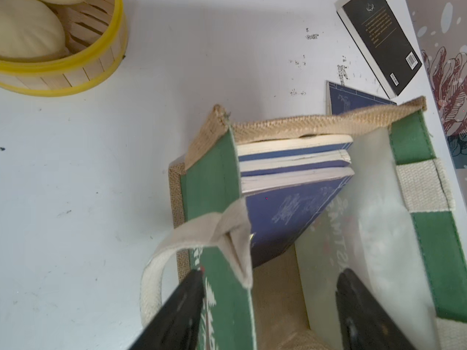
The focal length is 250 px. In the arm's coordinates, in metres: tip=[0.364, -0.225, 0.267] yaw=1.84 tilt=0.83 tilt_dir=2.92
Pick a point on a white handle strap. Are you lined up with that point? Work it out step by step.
White handle strap: at (217, 230)
Where the gripper would land if it went straight down: (250, 269)
Gap right in the image ≈ -0.012 m
Gap up in the image ≈ 0.015 m
Image right, in the arm's axes = (cos(yaw), sin(yaw)) = (cos(1.84), sin(1.84)) = (-0.266, 0.964)
Image up, in the arm's axes = (-sin(yaw), cos(yaw)) = (-0.964, -0.266)
Move = gap right × image right + gap up × image up = -0.012 × (-0.266, 0.964) + 0.015 × (-0.964, -0.266) = (-0.011, -0.016) m
New position = tip + move = (0.364, -0.225) + (-0.011, -0.016) = (0.353, -0.241) m
Length of the move = √((-0.011)² + (-0.016)²) = 0.019 m
Lined up (within 0.02 m)? 0.019 < 0.02, so yes
